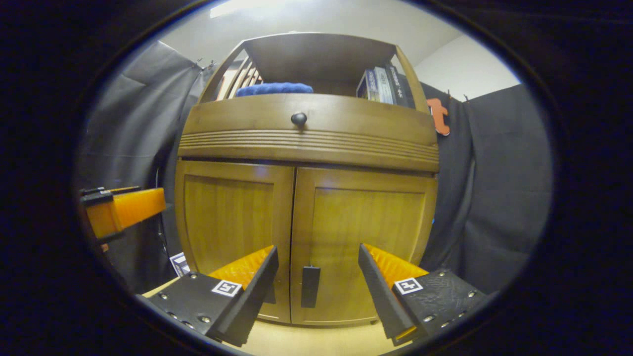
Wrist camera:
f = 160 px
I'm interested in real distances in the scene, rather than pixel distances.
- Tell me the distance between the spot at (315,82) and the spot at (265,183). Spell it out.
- Sixty-two centimetres
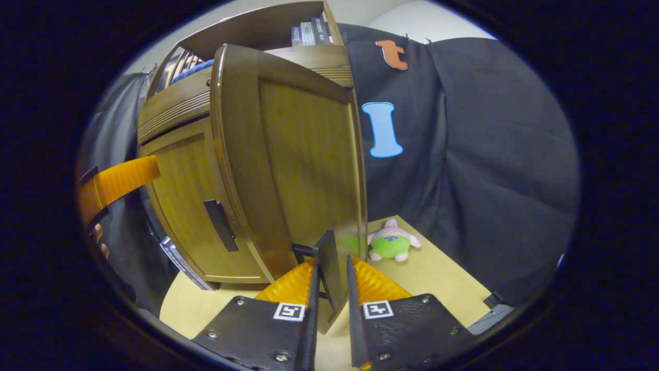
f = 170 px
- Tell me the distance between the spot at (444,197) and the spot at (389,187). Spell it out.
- Forty-six centimetres
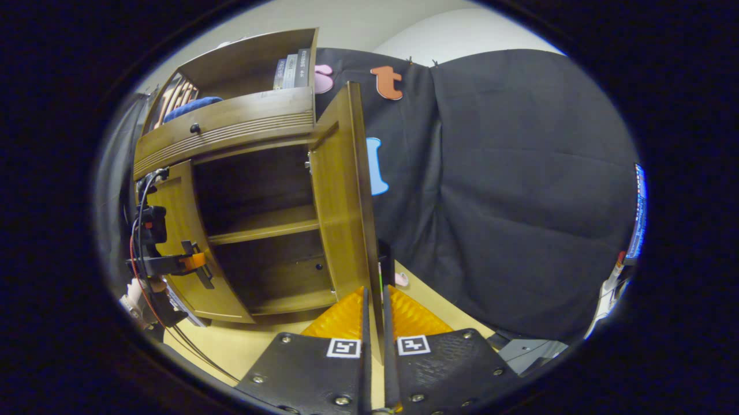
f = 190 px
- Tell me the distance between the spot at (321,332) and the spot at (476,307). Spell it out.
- One hundred twenty-seven centimetres
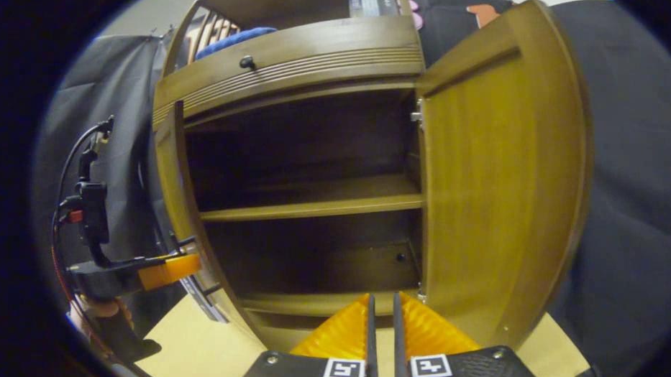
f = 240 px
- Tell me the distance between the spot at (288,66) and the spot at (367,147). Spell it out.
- Thirty-six centimetres
